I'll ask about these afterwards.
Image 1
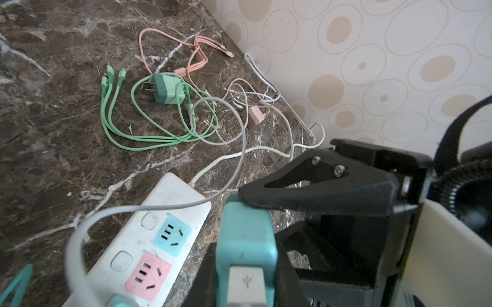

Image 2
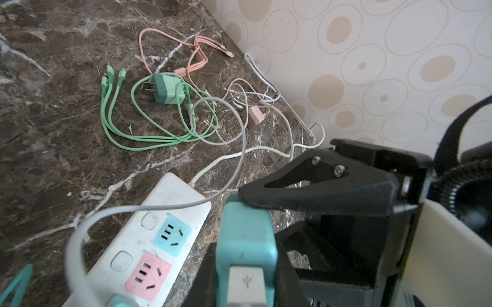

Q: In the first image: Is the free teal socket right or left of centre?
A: Left.
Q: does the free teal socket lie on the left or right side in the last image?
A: Left.
